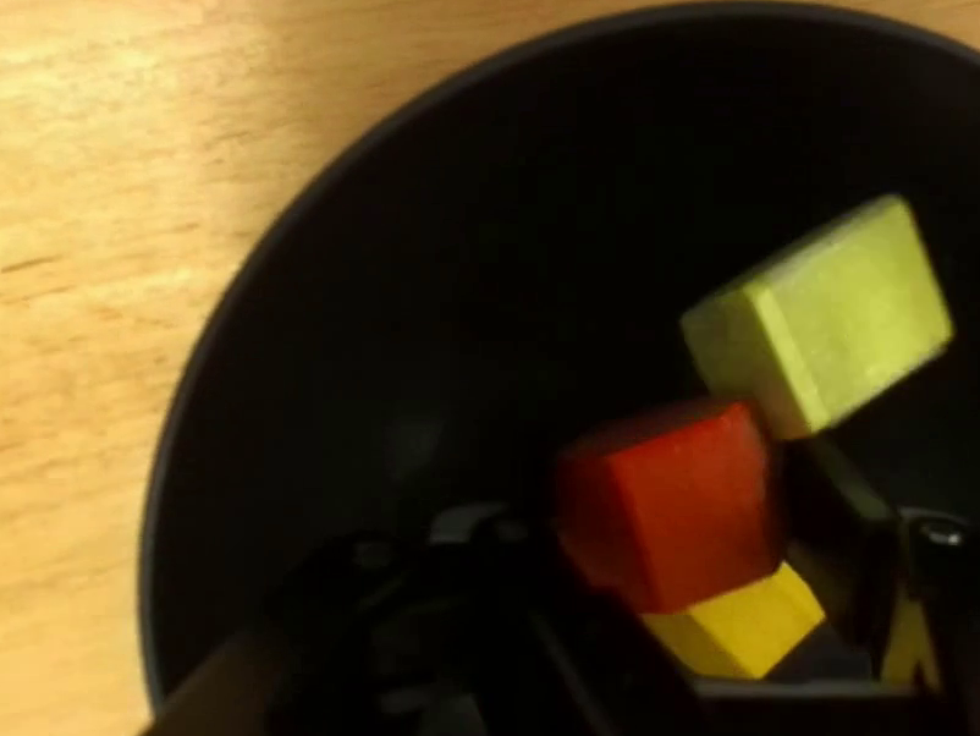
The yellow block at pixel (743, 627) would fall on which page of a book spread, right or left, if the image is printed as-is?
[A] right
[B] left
A
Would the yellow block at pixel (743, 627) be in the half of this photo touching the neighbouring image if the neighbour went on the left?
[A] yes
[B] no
B
